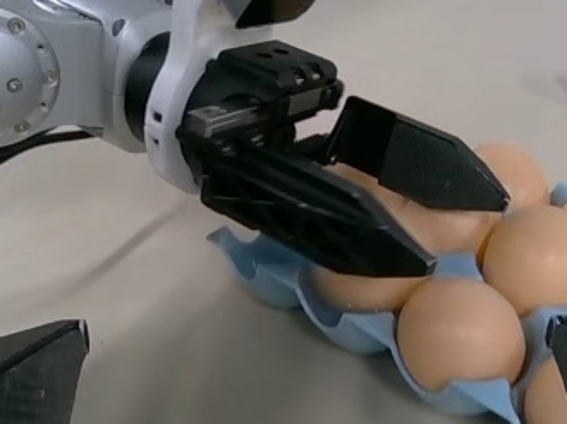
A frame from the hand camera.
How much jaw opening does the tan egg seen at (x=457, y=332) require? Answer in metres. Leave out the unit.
0.041
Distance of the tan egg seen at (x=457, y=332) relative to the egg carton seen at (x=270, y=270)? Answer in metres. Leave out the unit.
0.084
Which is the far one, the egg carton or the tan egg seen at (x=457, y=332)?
egg carton
